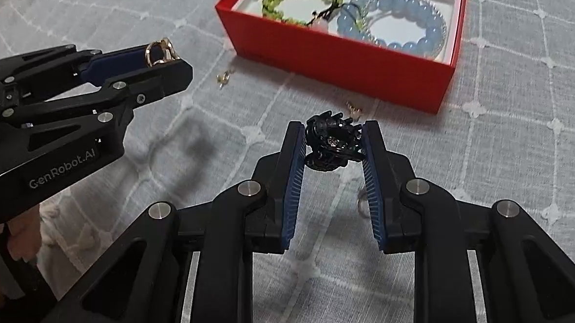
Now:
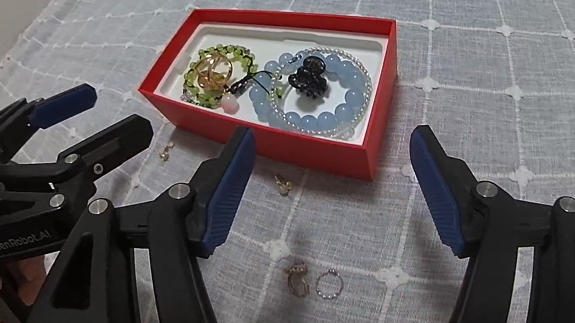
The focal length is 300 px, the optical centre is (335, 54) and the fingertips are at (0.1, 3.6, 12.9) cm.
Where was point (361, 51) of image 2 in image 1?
[435, 1]
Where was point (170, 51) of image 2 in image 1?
out of view
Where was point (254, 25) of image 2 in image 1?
out of view
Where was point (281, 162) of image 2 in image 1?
[352, 92]
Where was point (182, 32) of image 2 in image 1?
out of view
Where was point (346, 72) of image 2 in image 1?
[426, 13]
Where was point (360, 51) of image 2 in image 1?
[435, 1]
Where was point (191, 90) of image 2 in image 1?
[271, 15]
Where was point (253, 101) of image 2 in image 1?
[341, 27]
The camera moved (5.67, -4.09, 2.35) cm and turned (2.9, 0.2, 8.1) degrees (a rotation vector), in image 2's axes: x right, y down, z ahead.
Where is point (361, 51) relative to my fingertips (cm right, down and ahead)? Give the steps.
Same point in image 1: (435, 1)
Lens distortion: too large to triangulate
Depth by eye: about 21.1 cm
Right of the camera = (x - centre x) * depth / focal length = (361 - 335) * 21.1 / 300 = 1.8 cm
Down from the camera = (y - centre y) * depth / focal length = (51 - 54) * 21.1 / 300 = -0.2 cm
Offset = (right, down, depth) - fingertips = (1.8, -0.2, 21.1) - (0.1, 3.6, 12.9) = (1.7, -3.8, 8.2) cm
Would closing now pinch that exact spot? no
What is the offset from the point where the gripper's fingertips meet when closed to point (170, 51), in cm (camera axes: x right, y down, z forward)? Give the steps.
Same point in image 1: out of view, so can't triangulate
Depth by eye: about 23.3 cm
Right of the camera: about -14.3 cm
Down from the camera: about -0.3 cm
Offset = (right, down, depth) - fingertips = (-14.3, -0.3, 23.3) - (0.1, 3.6, 12.9) = (-14.4, -3.9, 10.4) cm
Would closing now pinch that exact spot? no
